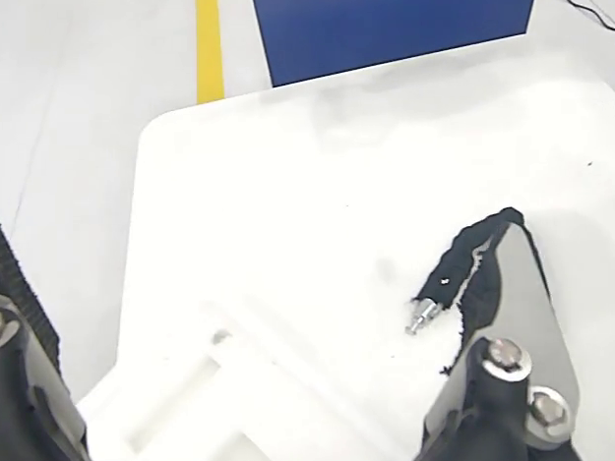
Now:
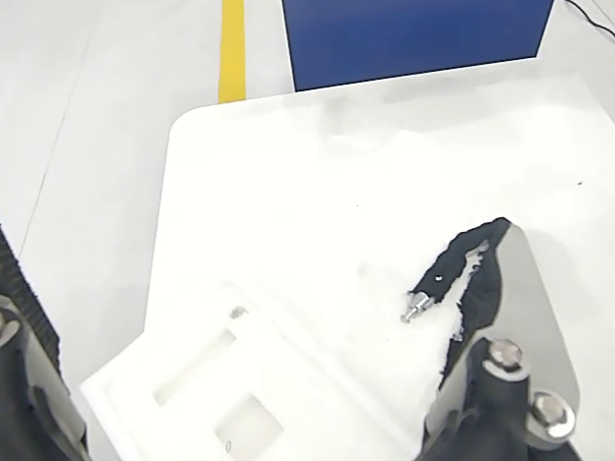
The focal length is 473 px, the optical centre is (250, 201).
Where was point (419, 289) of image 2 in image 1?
[424, 295]
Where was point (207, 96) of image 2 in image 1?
[184, 102]
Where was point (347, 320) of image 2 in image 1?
[346, 336]
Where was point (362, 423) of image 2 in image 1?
[371, 458]
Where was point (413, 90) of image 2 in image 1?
[399, 77]
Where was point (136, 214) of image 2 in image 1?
[118, 231]
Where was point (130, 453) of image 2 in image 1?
out of view
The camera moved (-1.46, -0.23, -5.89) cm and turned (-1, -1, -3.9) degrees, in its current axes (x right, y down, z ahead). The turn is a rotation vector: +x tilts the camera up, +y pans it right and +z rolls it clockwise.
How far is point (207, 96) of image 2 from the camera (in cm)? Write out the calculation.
Same point in image 1: (184, 102)
Lens distortion: small
Without the rotation = (184, 102) rotated by (1, 1, 3.9) degrees = (199, 90)
Parallax in x = 199 - 207 = -8 px, too small to triangulate
Estimated depth ≈ 169.4 cm
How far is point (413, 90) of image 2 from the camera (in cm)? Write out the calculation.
Same point in image 1: (399, 77)
Lens distortion: small
Without the rotation = (399, 77) rotated by (1, 1, 3.9) degrees = (417, 78)
Parallax in y = 78 - 90 = -12 px
Pixels from centre = 78 - 201 = -123 px
Depth = (focal length · move down - pixels from centre · move ahead) / parallax = (473 · (-0.23) - (-123) · (-5.89)) / (-12) = (-108.79 - 724.47) / (-12) = -833.26 / (-12) = 69.4 cm
